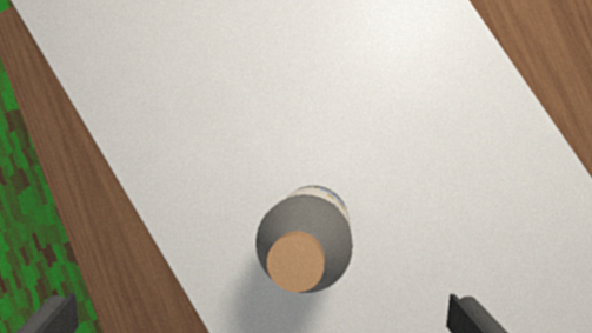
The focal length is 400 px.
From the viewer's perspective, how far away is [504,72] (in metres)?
0.347

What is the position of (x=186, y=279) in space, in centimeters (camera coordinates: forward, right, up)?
(37.9, -10.6, -10.9)

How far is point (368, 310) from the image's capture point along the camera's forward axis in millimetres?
362

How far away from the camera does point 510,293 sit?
35.0cm

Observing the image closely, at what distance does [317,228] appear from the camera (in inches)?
9.24

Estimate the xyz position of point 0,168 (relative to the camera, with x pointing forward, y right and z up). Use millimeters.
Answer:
(1220, -944, -7)

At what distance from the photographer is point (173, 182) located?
37.9 cm

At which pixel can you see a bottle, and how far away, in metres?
[301,250], 0.211 metres

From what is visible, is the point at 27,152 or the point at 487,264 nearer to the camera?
the point at 487,264

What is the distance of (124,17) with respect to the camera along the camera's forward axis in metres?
0.380

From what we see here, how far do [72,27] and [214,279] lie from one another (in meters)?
0.285

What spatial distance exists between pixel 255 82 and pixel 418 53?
142 mm

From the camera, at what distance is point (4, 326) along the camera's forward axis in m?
1.231

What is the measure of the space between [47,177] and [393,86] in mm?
349

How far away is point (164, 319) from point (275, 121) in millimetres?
221

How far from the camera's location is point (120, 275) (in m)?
0.389
